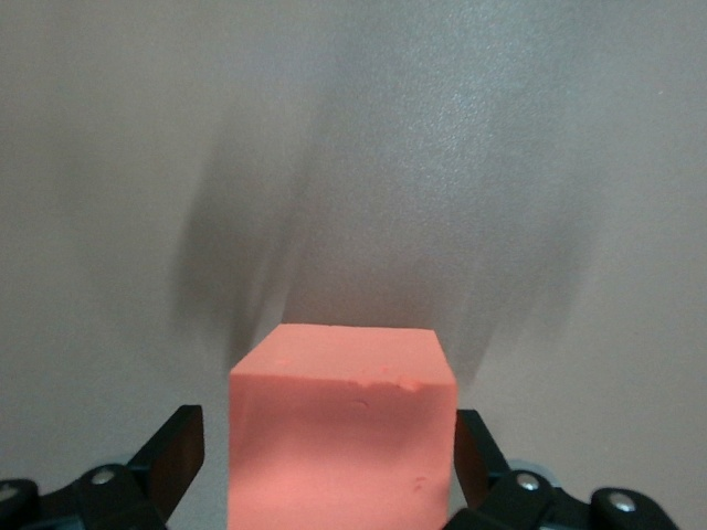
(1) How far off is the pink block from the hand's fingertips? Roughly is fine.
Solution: 6 centimeters from the fingertips.
